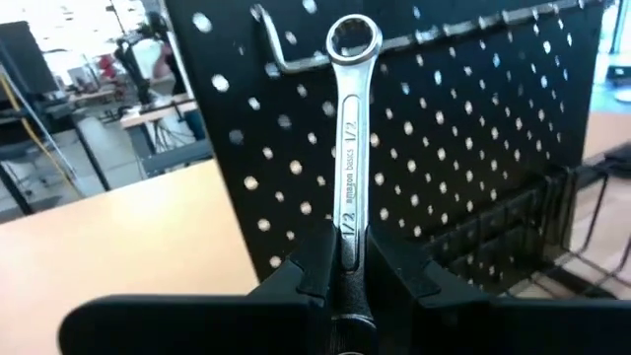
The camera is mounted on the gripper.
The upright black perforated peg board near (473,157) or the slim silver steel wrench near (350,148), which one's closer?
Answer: the slim silver steel wrench
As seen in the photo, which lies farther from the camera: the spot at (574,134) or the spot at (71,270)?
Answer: the spot at (71,270)
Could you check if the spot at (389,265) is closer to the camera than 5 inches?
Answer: yes
